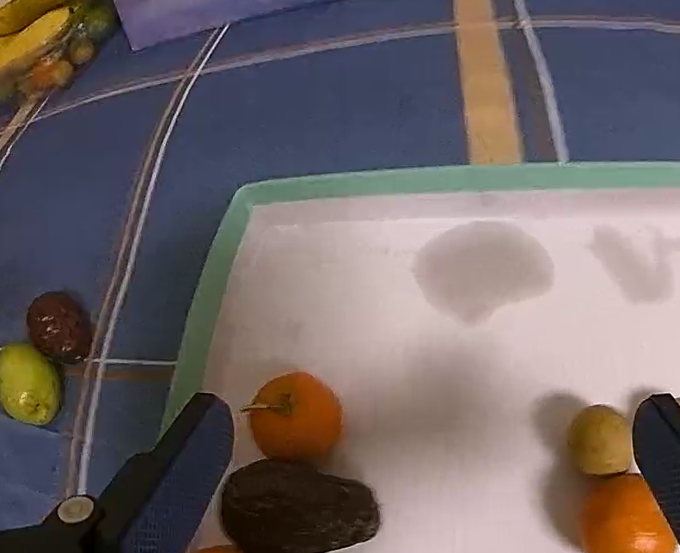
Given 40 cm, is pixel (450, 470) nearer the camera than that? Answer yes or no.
Yes.
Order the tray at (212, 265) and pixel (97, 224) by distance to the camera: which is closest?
The tray at (212, 265).
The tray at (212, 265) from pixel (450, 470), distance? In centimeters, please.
13.2 cm.
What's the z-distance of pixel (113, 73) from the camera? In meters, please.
0.418 m.
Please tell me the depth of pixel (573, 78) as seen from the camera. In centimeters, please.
26.1 cm.
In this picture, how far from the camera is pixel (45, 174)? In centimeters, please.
36.5 cm.
